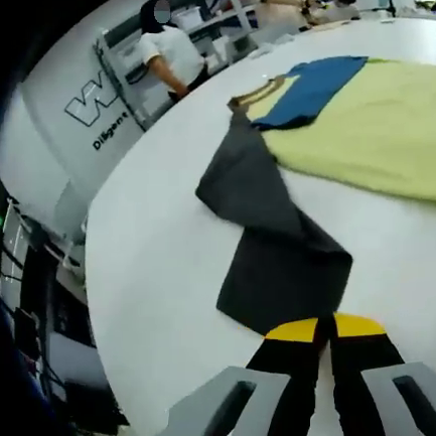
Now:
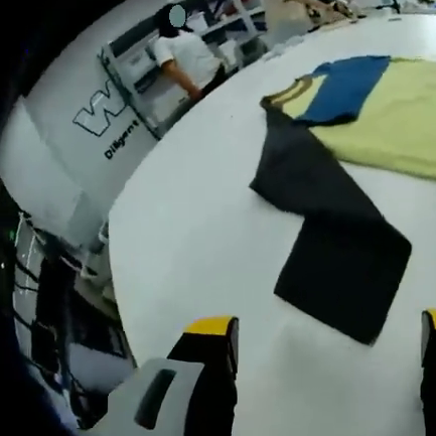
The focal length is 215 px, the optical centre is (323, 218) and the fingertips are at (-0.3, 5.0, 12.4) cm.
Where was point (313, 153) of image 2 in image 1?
[258, 159]
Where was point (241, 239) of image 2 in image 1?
[188, 248]
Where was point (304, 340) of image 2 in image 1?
[242, 357]
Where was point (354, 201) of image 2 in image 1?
[287, 213]
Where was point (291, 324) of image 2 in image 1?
[231, 341]
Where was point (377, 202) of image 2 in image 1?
[313, 215]
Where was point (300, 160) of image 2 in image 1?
[245, 166]
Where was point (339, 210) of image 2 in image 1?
[273, 222]
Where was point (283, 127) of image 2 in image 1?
[242, 130]
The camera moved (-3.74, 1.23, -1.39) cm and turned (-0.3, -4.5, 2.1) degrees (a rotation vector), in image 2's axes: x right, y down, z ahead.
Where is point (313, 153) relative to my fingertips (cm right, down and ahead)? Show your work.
Same point in image 1: (258, 159)
Lens distortion: too large to triangulate
Estimated depth ≈ 22.1 cm
Right of the camera ≈ -1.0 cm
Down from the camera ≈ -6.9 cm
Offset = (right, down, depth) − fingertips = (-1.0, -6.9, 22.1) − (-0.3, 5.0, 12.4) = (-0.7, -11.9, 9.7) cm
Would closing now pinch that exact spot? no
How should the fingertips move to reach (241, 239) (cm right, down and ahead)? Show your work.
Same point in image 1: (188, 248)
Lens distortion: too large to triangulate
Estimated depth ≈ 20.9 cm
Right of the camera ≈ -8.5 cm
Down from the camera ≈ 2.1 cm
Offset = (right, down, depth) − fingertips = (-8.5, 2.1, 20.9) − (-0.3, 5.0, 12.4) = (-8.2, -2.9, 8.5) cm
Would closing now pinch that exact spot? no
